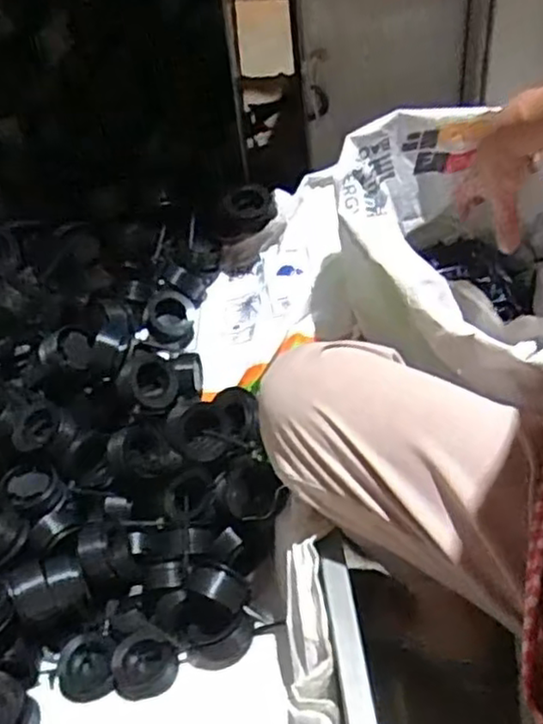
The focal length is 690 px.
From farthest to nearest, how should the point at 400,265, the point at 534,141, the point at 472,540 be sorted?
the point at 400,265 > the point at 534,141 > the point at 472,540

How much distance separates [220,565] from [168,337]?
32.3 cm

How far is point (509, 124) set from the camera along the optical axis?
0.58 m

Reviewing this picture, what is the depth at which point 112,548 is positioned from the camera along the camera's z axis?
711mm

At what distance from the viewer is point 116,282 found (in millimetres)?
908

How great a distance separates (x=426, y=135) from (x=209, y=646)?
585 mm

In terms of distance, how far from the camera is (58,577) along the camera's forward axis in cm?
68.7

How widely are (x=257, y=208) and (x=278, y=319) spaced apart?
0.559 feet

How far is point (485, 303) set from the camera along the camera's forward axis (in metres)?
0.67

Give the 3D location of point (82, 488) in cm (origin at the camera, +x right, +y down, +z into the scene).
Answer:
(-20.2, 14.0, 76.3)

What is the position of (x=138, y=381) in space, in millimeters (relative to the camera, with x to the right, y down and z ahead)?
(-144, 25, 784)

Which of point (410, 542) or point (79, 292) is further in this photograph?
point (79, 292)

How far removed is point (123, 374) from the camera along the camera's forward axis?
789 mm

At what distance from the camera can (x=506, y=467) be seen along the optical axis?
19.37 inches

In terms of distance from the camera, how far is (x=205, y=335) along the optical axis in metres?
0.90

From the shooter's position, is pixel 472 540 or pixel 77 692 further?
pixel 77 692

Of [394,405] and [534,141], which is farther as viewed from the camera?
[534,141]

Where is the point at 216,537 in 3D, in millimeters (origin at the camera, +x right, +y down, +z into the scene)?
(-54, 180, 694)

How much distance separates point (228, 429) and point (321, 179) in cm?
36.5

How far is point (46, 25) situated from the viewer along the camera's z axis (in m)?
1.12

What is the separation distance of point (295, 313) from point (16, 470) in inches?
13.95

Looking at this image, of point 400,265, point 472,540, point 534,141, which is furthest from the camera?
point 400,265

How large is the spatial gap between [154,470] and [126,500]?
0.174 ft
